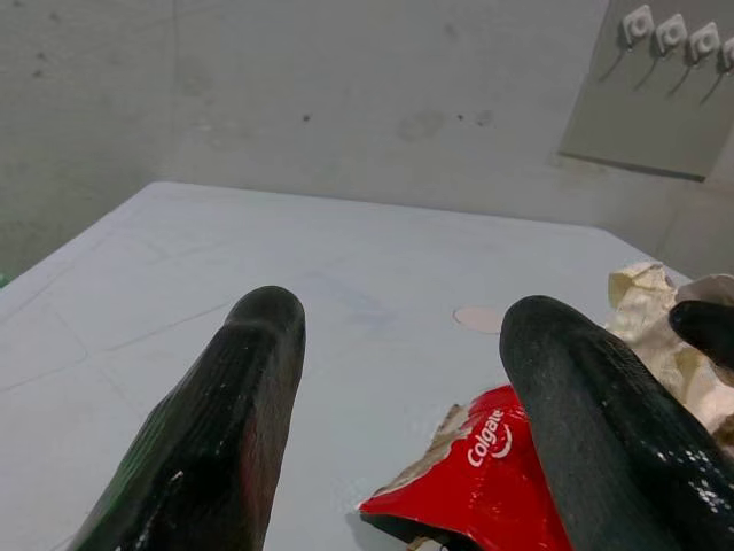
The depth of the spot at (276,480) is 7.8 cm.
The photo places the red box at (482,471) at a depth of 20.9 cm.
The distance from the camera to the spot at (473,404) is 27.5 cm.
